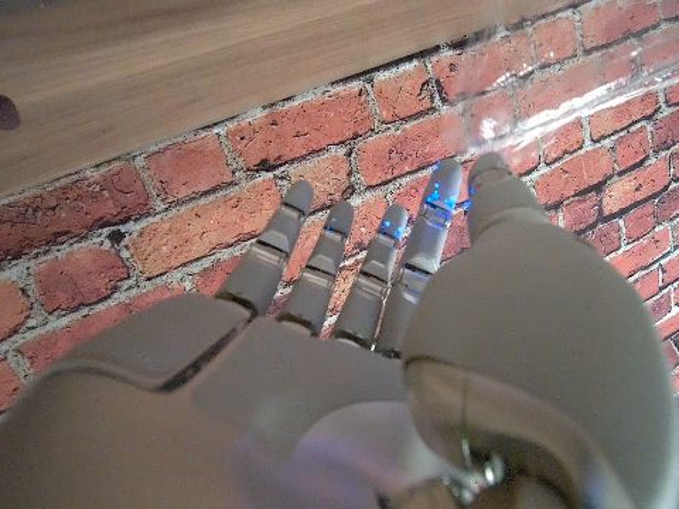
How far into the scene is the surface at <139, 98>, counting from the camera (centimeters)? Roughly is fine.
28 cm
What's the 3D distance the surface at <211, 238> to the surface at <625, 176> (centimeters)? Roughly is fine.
72 cm
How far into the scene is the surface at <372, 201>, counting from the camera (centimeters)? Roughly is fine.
45 cm
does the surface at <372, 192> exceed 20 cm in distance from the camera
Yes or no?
yes
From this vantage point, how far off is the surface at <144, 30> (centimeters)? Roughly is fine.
20 cm
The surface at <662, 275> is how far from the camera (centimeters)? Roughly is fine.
61 cm
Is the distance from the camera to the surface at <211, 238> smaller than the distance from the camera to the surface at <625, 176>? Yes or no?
yes
